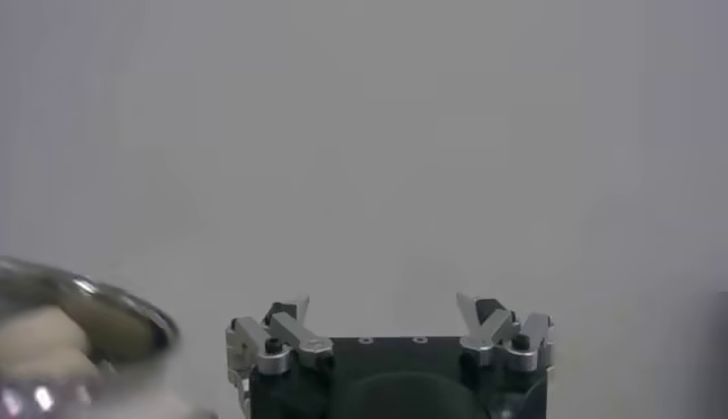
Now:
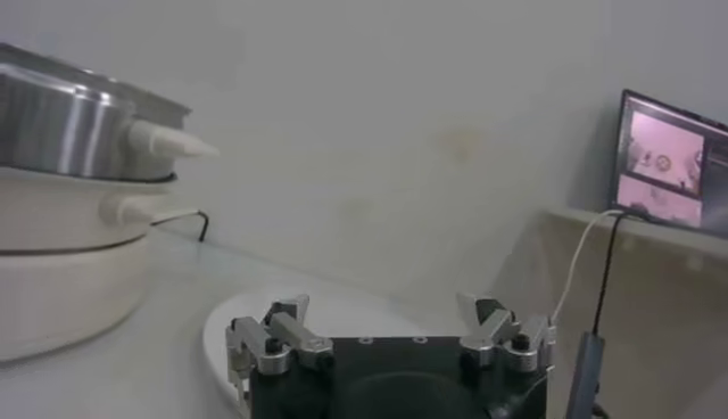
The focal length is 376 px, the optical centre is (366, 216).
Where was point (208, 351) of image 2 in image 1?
out of view
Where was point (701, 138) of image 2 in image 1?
out of view
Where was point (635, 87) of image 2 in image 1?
out of view
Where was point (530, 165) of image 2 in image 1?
[623, 360]
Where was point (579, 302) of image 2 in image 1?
out of view
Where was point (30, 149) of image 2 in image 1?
out of view
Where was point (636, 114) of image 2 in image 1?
out of view
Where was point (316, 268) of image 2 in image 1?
out of view
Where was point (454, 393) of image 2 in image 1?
on the gripper
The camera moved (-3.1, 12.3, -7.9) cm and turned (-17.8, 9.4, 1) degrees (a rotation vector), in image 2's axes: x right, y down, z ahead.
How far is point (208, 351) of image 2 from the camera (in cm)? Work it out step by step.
In image 1: out of view, so can't triangulate
Estimated depth ~ 31.7 cm
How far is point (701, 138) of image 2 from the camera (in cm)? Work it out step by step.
In image 1: out of view, so can't triangulate
Estimated depth ~ 73.8 cm
